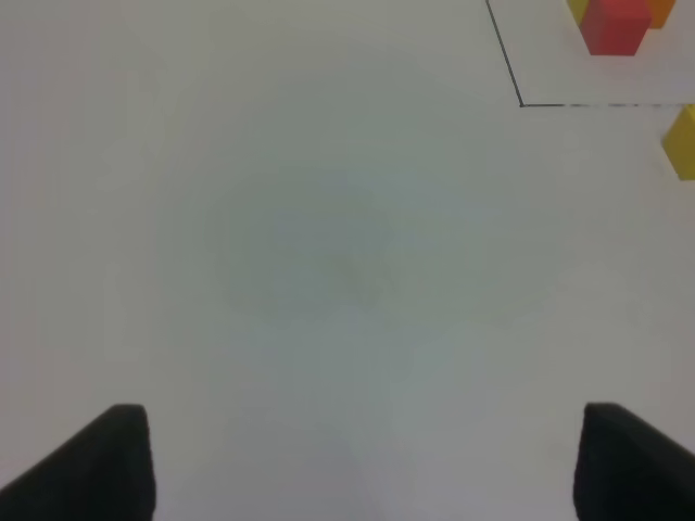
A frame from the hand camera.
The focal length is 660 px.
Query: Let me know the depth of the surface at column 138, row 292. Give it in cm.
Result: 38.6
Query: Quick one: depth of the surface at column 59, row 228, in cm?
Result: 41.0
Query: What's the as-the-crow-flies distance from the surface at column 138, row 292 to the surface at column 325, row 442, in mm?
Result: 142
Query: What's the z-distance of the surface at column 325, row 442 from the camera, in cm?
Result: 34.1
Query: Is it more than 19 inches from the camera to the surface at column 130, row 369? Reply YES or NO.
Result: NO
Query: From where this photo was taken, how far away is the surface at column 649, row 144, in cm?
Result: 49.0
